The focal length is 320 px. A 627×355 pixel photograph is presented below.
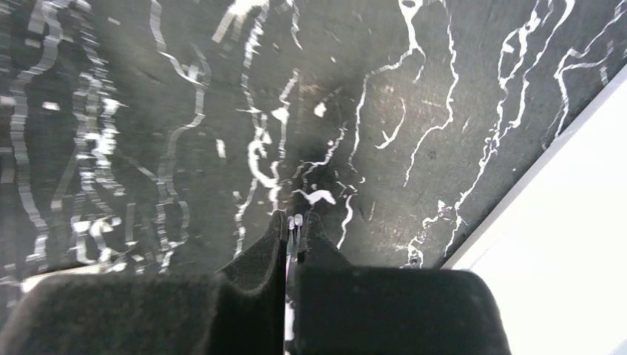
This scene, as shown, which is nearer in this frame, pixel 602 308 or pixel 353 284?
pixel 353 284

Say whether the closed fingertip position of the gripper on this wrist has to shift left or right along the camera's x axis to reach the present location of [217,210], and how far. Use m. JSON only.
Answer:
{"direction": "left", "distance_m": 0.049}

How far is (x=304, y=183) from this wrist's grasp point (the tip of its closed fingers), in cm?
3.5

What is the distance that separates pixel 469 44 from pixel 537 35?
1.24 inches

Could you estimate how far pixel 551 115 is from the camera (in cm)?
15.9

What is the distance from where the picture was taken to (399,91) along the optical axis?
0.535 ft

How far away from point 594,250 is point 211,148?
0.208 meters

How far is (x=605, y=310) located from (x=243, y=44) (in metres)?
0.234

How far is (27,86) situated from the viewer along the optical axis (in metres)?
0.181

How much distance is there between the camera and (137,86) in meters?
0.175

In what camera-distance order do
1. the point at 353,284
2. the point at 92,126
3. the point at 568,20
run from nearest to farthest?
the point at 353,284, the point at 568,20, the point at 92,126

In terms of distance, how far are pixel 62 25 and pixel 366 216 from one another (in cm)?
19.5

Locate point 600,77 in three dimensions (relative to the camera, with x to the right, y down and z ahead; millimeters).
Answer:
(138, -50, 153)

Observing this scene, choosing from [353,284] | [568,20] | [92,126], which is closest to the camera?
[353,284]

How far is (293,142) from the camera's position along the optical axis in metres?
0.175

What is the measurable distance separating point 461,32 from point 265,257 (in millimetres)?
142

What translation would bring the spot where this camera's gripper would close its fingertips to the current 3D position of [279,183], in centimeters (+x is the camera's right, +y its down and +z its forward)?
(-1.1, -1.6, 3.2)

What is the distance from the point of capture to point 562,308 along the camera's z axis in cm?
16.9

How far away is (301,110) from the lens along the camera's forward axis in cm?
17.0

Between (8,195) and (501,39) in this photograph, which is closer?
(501,39)

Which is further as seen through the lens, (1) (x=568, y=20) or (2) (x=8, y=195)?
(2) (x=8, y=195)

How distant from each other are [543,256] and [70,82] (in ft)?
0.896

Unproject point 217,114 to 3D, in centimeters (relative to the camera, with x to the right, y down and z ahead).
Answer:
(-5.3, -3.6, 17.5)

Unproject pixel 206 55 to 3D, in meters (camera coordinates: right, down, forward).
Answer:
(-0.056, -0.066, 0.168)

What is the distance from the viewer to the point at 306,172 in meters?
0.179

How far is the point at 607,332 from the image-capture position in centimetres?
16.9

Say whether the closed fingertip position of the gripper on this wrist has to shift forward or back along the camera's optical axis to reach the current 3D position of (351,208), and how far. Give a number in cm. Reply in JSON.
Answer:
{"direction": "forward", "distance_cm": 3.2}
